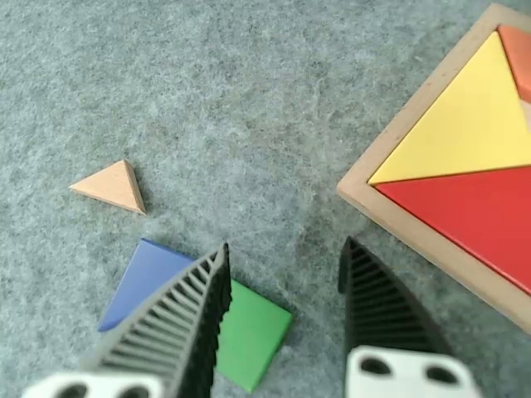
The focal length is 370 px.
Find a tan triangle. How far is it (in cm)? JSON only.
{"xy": [112, 186], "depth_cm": 19.6}
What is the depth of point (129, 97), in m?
0.214
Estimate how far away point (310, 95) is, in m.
0.187
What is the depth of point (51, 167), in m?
0.212
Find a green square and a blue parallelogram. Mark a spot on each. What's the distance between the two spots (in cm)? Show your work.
Green square: pixel (250, 332), depth ≈ 15.3 cm
Blue parallelogram: pixel (142, 278), depth ≈ 17.3 cm
Offset in the image plane ≈ 5.4 cm
Depth offset = 17.3 - 15.3 = 2.0 cm
Distance = √(offset in the image plane² + depth offset²) = √(5.4² + 2.0²) = 5.8 cm
